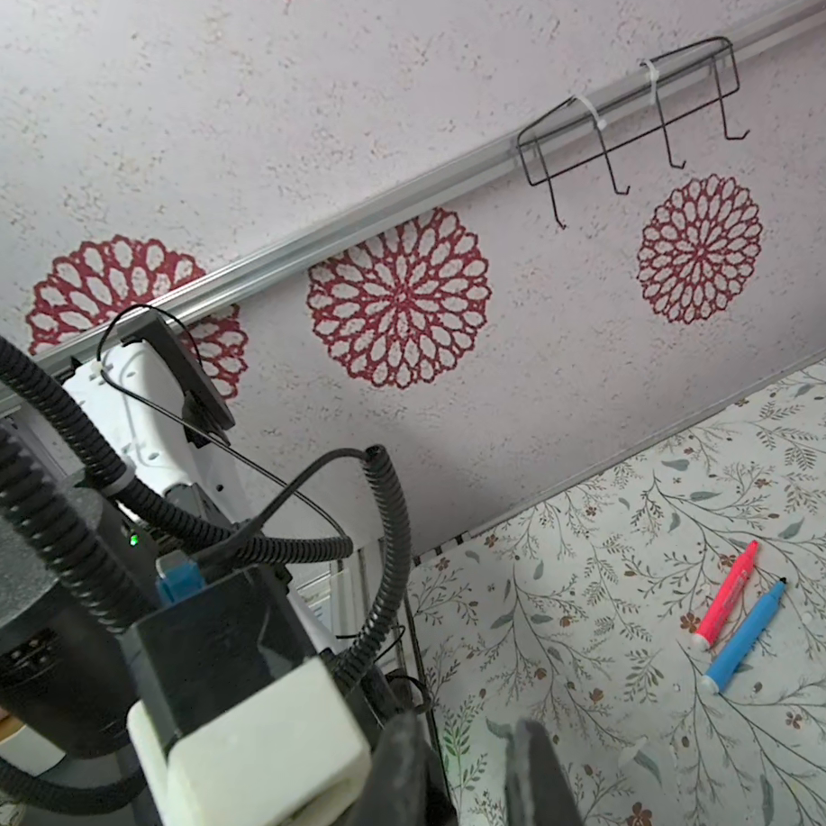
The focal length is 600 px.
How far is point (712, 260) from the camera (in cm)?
75.8
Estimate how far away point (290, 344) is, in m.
0.673
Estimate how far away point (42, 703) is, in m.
0.171
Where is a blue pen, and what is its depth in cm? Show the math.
Position in the image: (717, 679)
Opposite edges: (705, 693), (786, 587)
Apparent size = sqrt((786 - 705)**2 + (693 - 587)**2) = 133 px
True size ~ 11.6 cm
Depth = focal length * true size / apparent size = 600 * 11.6 / 133 = 52.3 cm
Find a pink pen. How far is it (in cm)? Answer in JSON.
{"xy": [711, 626], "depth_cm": 51.6}
